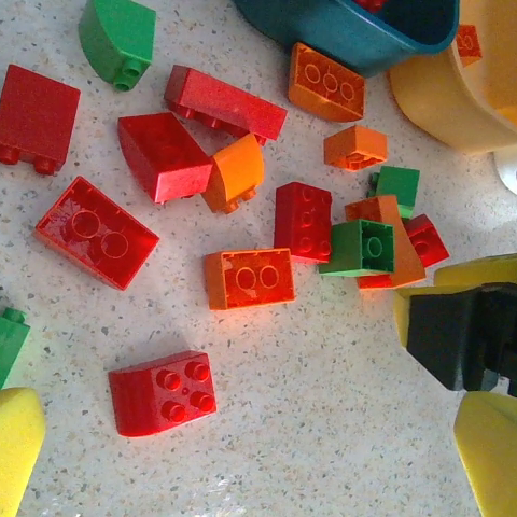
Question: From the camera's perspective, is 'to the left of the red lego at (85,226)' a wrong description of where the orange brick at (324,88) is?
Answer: yes

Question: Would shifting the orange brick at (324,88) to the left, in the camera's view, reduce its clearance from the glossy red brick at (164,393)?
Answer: yes

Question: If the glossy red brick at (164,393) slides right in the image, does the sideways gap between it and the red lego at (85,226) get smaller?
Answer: no

